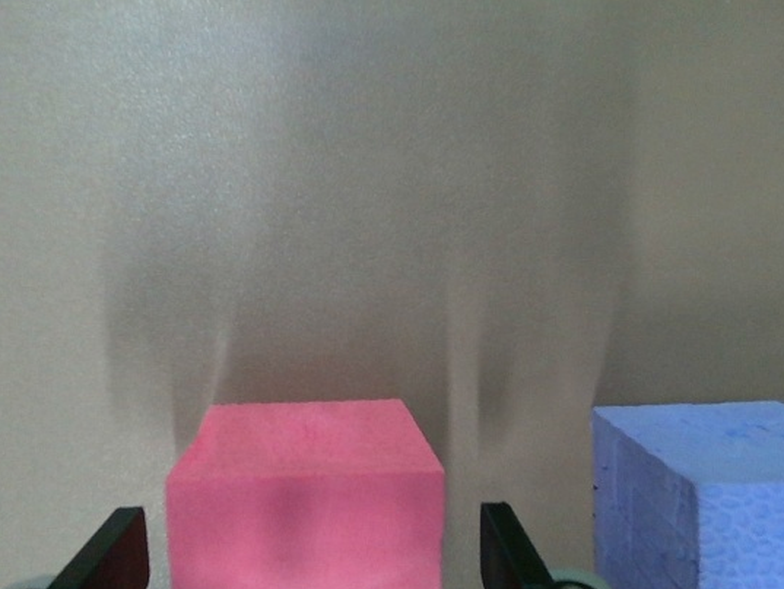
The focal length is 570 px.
[request] Along the camera's left-right direction, which way would the purple block located at x=704, y=485 have to move to get farther from the pink block located at x=305, y=507: right or left?
[reply] Right
[request] Which side of the image is free of the purple block located at x=704, y=485, right or left?
[reply] Left
